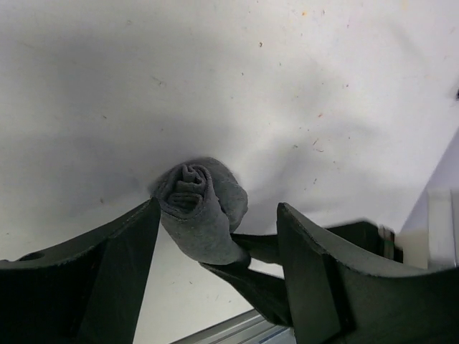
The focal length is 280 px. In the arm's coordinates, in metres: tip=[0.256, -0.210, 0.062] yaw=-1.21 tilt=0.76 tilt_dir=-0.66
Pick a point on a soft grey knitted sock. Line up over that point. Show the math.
Soft grey knitted sock: at (199, 195)
Going straight down, the gripper lands at: (172, 171)
Error right in the image ~ 0.007 m
Error up in the image ~ -0.010 m
Image right, in the arm's axes = (cos(yaw), sin(yaw)) = (cos(-1.21), sin(-1.21)) = (0.353, -0.936)
Image up, in the arm's axes = (-sin(yaw), cos(yaw)) = (0.936, 0.353)
Move = error right * image right + error up * image up = 0.007 * (0.353, -0.936) + (-0.010) * (0.936, 0.353) = (-0.007, -0.010) m
Goal = tip + move = (0.256, -0.210) + (-0.007, -0.010) = (0.249, -0.220) m
Distance to move = sqrt((-0.007)**2 + (-0.010)**2) = 0.012 m
Already lined up (within 0.02 m)? 0.012 < 0.02, so yes
